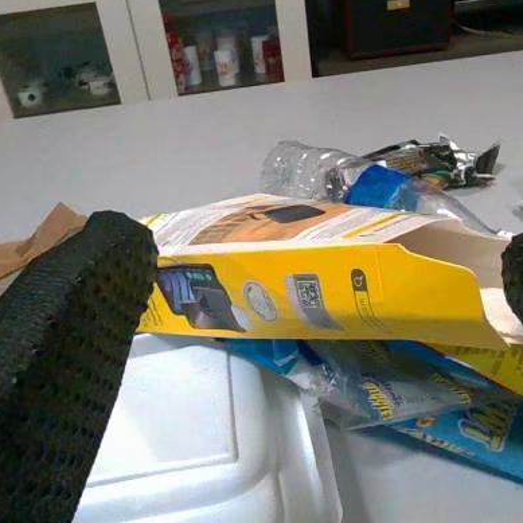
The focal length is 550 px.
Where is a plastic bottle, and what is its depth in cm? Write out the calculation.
Location: (299, 170)
Edges: (264, 164), (452, 198)
Apparent size = sqrt((452 - 264)**2 + (198 - 164)**2) = 191 px
Actual size ~ 10.9 cm
Distance = focal length * actual size / apparent size = 550 * 10.9 / 191 = 31.4 cm
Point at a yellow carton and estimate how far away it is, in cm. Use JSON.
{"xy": [260, 266], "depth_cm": 15.8}
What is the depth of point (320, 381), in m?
0.18
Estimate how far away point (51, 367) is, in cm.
6.5
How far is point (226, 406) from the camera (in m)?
0.18
